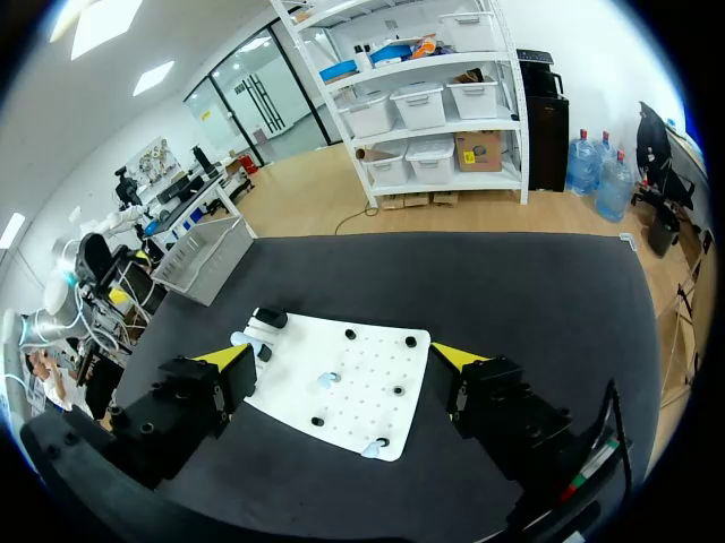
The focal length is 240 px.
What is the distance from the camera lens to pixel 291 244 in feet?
1.702

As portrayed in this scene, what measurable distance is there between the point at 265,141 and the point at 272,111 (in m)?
0.660

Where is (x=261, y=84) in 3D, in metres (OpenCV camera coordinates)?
(-1.385, -2.862, 2.823)

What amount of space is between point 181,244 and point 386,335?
29.34 inches

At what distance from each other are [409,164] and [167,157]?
428.6 centimetres

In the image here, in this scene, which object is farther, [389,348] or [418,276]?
[418,276]

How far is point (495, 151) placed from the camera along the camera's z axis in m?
1.210

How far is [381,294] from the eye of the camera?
0.338 m

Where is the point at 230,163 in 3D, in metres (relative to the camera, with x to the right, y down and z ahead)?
(-2.100, -1.797, 3.639)

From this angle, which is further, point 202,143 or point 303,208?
point 202,143

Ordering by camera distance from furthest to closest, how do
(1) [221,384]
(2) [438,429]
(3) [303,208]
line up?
(3) [303,208]
(2) [438,429]
(1) [221,384]

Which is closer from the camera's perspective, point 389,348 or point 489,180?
point 389,348

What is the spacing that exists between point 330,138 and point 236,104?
6.170 ft

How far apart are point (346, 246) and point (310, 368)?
23.3 centimetres

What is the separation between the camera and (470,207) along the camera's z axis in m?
1.444

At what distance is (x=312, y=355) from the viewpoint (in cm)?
30.4

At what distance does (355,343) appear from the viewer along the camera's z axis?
29.5 cm

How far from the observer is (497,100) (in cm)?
114.2

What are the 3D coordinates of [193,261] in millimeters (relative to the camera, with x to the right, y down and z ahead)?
(-532, -7, 699)

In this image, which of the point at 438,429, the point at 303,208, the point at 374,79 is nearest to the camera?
the point at 438,429

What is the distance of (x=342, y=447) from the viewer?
20.6 cm

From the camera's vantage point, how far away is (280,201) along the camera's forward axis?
2651 mm

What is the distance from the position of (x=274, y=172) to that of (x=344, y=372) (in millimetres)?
3837
